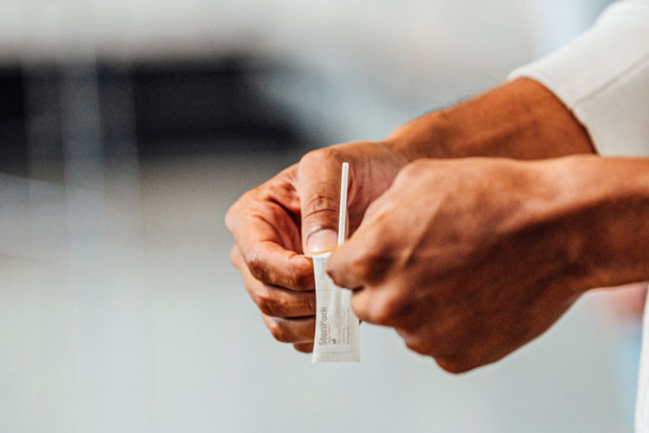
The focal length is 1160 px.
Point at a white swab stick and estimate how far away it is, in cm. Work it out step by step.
Location: (343, 203)
Edge pixels: (340, 244), (346, 163)
Size in pixels = √((346 − 340)² + (244 − 163)²) = 81 px
Physical size ≈ 3.2 cm
Distance from the camera = focal length × physical size / size in pixels = 1160 × 3.2 / 81 = 45.8 cm
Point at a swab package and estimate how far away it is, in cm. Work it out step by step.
Location: (335, 301)
Edge pixels: (333, 360), (343, 163)
Size in pixels = √((343 − 333)² + (360 − 163)²) = 197 px
Physical size ≈ 7.3 cm
Distance from the camera = focal length × physical size / size in pixels = 1160 × 7.3 / 197 = 43.0 cm
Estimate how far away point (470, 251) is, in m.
0.35
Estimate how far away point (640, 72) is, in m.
0.56
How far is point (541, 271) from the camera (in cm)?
36.0
